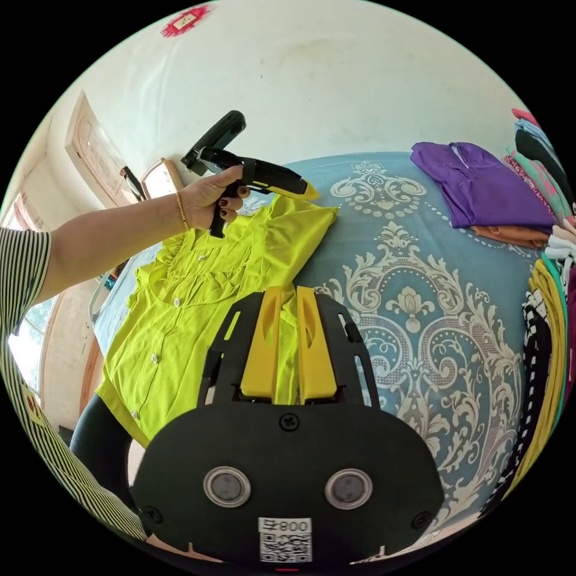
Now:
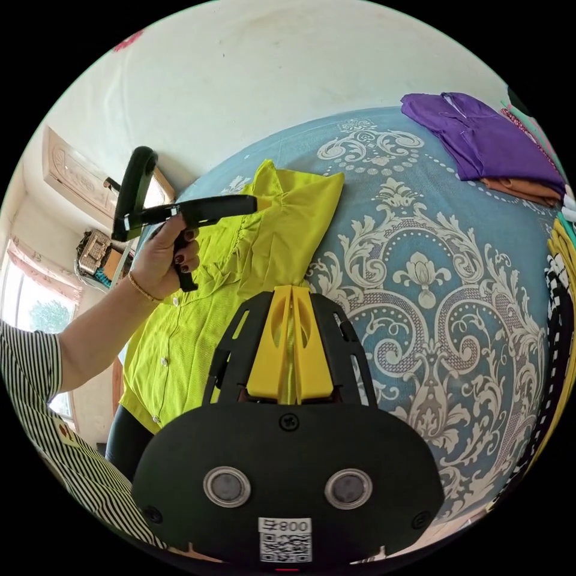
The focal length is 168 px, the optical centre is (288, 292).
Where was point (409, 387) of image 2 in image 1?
[395, 398]
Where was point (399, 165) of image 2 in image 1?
[401, 211]
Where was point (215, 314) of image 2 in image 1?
[217, 319]
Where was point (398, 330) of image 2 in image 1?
[387, 349]
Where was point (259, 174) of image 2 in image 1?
[278, 200]
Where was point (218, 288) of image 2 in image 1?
[226, 297]
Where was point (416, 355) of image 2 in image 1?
[402, 370]
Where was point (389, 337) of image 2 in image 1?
[379, 354]
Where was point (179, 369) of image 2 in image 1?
[171, 368]
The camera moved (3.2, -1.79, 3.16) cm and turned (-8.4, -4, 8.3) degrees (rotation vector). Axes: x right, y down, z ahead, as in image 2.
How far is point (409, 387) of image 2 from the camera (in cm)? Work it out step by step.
Match in image 1: (395, 398)
Lens distortion: too large to triangulate
Estimated depth ≈ 14.5 cm
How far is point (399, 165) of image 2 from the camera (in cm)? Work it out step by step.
Match in image 1: (401, 211)
Lens distortion: too large to triangulate
Estimated depth ≈ 25.8 cm
